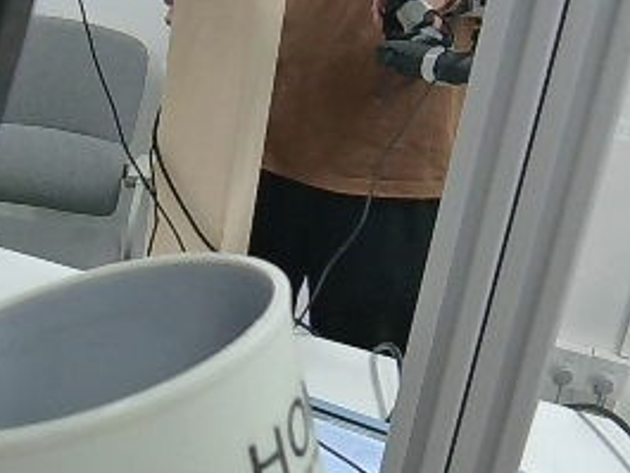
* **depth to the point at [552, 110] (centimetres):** 46.4
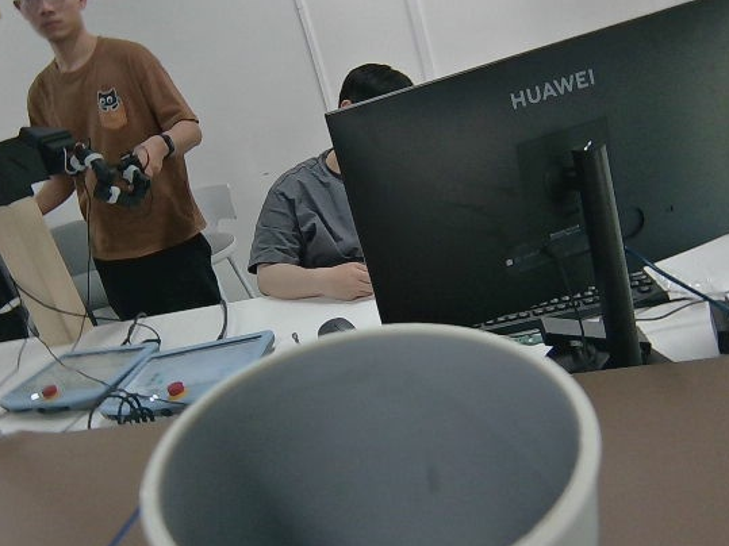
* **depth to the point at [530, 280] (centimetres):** 82.2
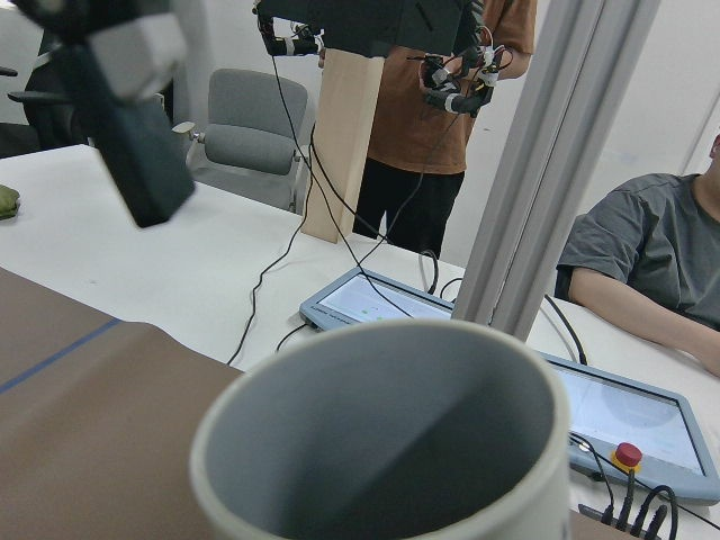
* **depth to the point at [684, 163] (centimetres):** 201.2
